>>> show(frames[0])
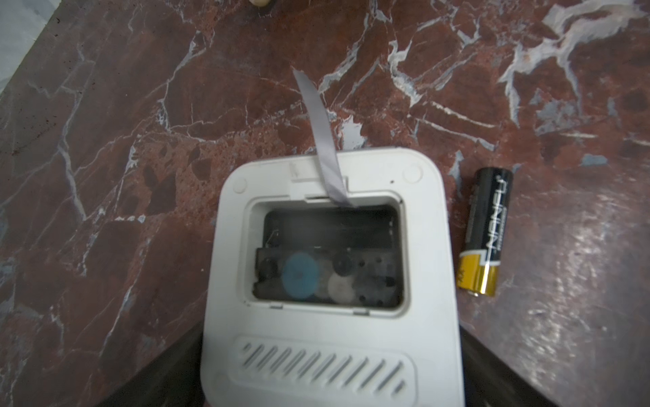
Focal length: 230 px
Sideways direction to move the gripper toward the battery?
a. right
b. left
a

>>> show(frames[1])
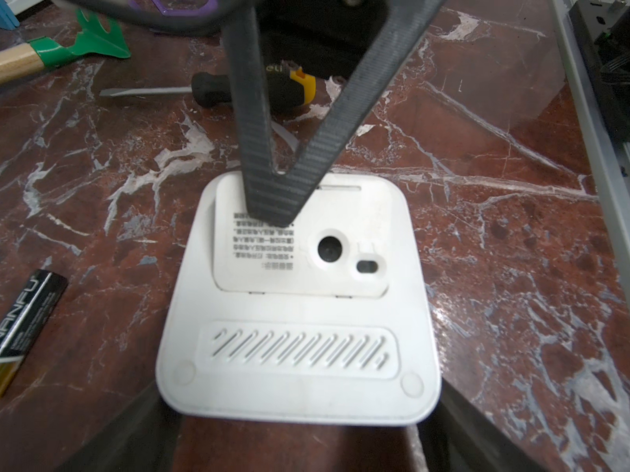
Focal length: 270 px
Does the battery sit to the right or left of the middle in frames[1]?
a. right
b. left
b

